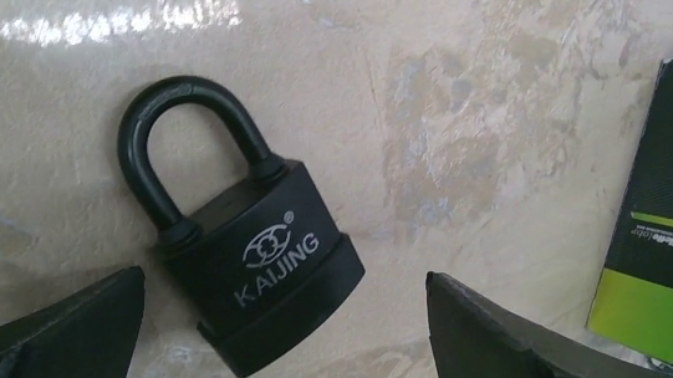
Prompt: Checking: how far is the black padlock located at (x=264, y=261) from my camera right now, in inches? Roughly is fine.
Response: I'd estimate 6 inches.

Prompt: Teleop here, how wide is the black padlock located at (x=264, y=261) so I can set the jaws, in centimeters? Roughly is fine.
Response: Approximately 5 centimeters.

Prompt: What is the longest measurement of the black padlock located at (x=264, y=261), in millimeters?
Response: My estimate is 89 millimeters.

